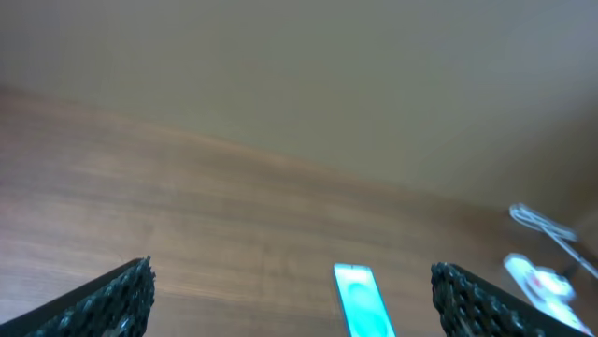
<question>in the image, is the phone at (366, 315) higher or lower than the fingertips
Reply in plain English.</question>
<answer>In the image, the phone at (366, 315) appears lower than the fingertips.</answer>
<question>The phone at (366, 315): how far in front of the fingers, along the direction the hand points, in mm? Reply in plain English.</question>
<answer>Still 214 millimetres.</answer>
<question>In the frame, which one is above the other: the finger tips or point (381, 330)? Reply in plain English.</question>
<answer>In the frame, the finger tips are above point (381, 330).</answer>
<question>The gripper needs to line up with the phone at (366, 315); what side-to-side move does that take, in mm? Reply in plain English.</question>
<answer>It's 93 millimetres to the right.</answer>
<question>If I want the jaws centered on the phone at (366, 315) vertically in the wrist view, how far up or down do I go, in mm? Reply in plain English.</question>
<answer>Nudge it 291 millimetres down.</answer>
